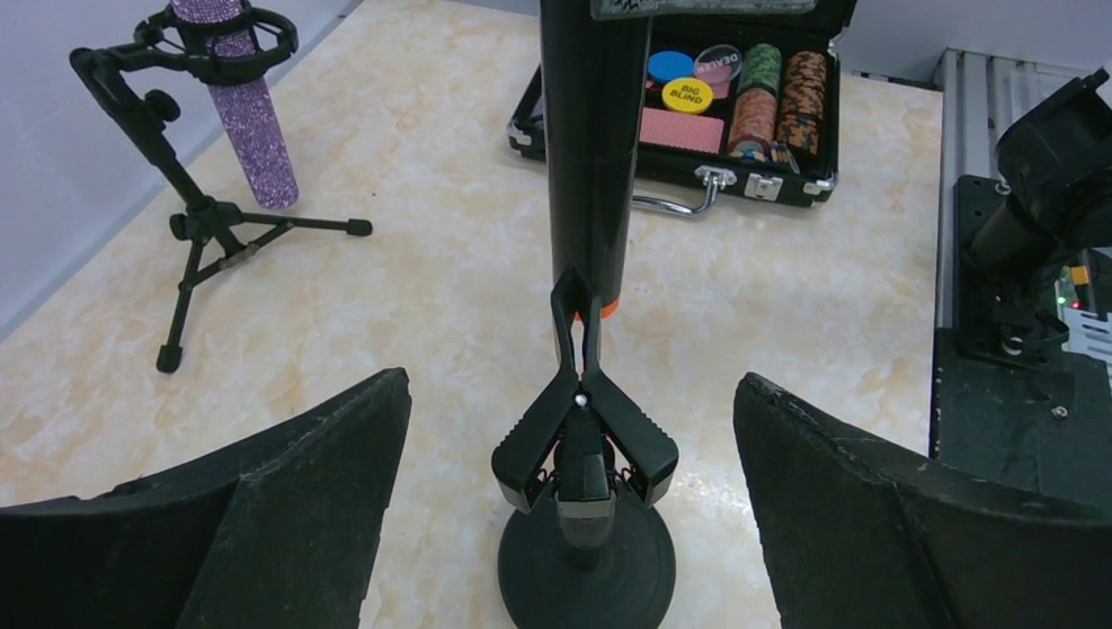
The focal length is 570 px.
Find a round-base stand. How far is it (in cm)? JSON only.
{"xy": [557, 595], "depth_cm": 33.5}
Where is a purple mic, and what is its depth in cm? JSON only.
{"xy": [244, 108], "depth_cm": 41.7}
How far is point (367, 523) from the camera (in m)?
0.12
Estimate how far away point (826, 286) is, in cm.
46.8
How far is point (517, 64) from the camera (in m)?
0.65
